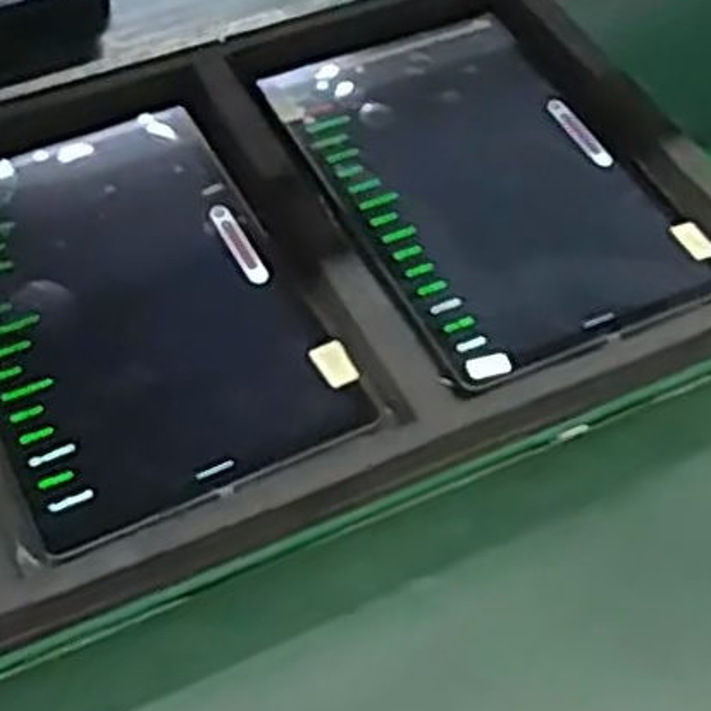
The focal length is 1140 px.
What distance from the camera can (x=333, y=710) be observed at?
0.462 meters

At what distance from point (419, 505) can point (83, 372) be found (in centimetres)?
17.4

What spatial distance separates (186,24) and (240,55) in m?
0.091

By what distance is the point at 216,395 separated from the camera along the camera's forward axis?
539 millimetres

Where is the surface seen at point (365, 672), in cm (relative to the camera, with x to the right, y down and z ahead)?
(0.4, 13.1, 47.0)

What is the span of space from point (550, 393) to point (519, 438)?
2.6 centimetres

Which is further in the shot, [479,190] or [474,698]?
[479,190]

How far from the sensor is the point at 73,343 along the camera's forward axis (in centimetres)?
55.4

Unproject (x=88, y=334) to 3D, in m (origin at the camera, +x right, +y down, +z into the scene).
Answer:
(-0.132, -0.010, 0.558)

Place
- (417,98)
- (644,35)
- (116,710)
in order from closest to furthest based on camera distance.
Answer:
(116,710) < (417,98) < (644,35)

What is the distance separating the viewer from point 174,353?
1.818 feet

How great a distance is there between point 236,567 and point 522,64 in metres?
0.362

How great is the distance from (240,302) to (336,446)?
3.84 inches

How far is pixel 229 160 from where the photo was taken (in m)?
0.625

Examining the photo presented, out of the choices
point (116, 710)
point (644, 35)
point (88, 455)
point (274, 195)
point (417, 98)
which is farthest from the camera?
point (644, 35)

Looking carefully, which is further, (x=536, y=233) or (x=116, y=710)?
(x=536, y=233)

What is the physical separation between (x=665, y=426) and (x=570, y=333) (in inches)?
2.53

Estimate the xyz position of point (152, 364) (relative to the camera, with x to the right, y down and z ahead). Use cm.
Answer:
(-9.9, 0.4, 55.0)

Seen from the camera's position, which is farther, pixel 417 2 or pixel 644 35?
pixel 644 35

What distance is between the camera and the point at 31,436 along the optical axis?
1.695 feet

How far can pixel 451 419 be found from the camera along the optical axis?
522 millimetres

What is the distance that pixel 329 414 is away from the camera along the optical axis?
0.535 meters

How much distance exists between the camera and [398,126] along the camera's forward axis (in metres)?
0.654
